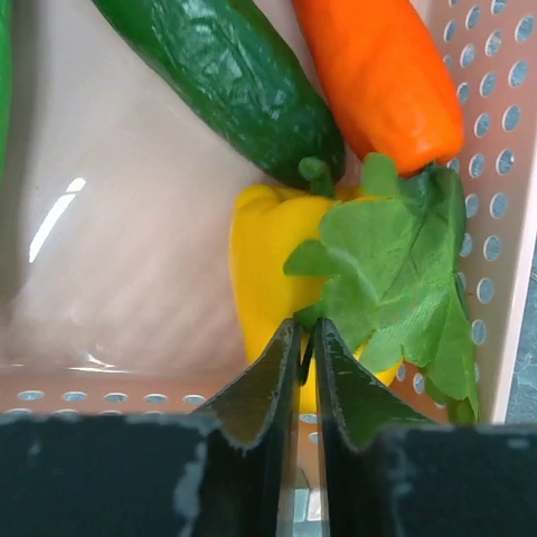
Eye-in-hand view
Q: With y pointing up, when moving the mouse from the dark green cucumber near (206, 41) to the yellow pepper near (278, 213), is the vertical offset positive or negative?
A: Negative.
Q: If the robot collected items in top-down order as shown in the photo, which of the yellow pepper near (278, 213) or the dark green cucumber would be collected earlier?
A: The dark green cucumber.
